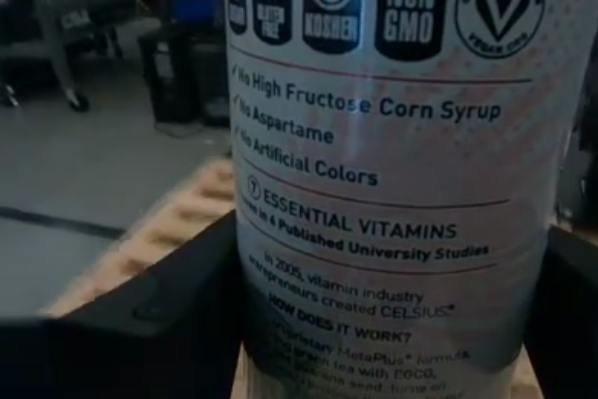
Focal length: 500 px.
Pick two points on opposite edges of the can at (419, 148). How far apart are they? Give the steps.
True size ≈ 4.9 cm
Edges: (233, 148), (566, 148)
Size in pixels = 566 - 233 = 333 px
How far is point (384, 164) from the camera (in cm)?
6.2
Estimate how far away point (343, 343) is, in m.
0.07
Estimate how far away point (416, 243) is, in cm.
6.6
